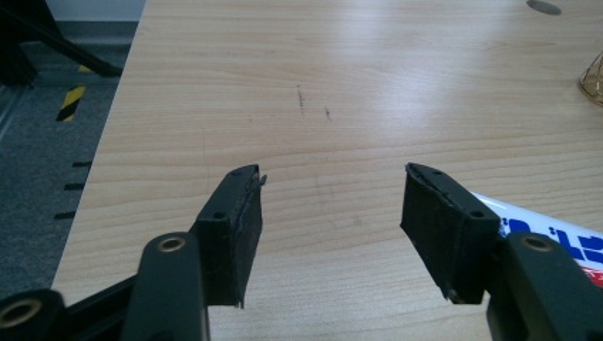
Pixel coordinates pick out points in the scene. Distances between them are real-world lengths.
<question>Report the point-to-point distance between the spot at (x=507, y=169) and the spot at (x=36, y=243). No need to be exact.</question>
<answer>41 inches</answer>
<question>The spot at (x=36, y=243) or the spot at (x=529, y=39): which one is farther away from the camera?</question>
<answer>the spot at (x=36, y=243)</answer>
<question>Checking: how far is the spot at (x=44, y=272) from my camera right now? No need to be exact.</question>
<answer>30 inches</answer>
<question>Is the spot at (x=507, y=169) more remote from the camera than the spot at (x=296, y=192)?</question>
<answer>yes</answer>
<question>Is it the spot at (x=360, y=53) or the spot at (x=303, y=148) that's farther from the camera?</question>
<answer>the spot at (x=360, y=53)</answer>
